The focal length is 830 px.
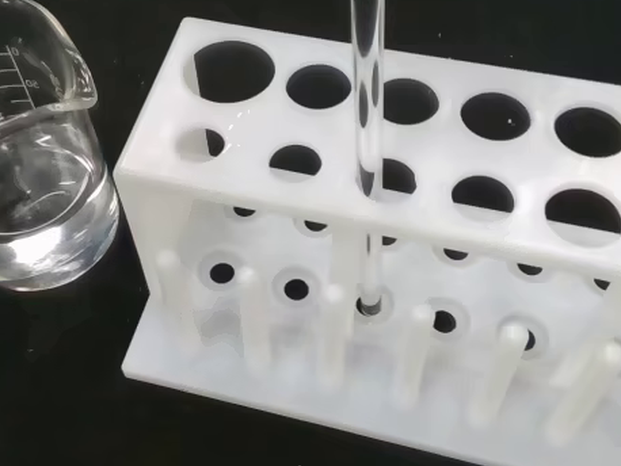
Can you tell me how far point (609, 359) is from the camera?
23.8 cm

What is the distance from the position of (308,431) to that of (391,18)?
0.212 m

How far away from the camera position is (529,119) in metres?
0.261

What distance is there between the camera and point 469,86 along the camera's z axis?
0.877 ft

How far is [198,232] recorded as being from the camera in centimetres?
33.5

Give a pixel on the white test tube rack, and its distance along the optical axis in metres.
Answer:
[430,278], 0.323 metres

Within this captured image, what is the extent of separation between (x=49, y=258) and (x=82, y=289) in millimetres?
22

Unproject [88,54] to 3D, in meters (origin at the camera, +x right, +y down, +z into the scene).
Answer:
(-0.107, -0.086, 0.394)

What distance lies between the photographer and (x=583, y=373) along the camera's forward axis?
0.833ft

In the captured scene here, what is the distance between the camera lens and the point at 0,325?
0.317 m

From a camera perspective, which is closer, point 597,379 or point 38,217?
point 597,379

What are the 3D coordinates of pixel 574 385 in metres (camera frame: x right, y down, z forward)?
(0.081, 0.047, 0.263)

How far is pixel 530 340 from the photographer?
1.032 feet

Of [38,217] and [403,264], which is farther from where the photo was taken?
[403,264]

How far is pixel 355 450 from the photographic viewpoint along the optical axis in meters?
0.293

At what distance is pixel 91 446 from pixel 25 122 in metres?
0.119

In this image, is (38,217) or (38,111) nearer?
(38,111)

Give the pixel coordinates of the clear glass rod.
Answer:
(365, 48)

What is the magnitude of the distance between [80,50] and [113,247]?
0.116 metres
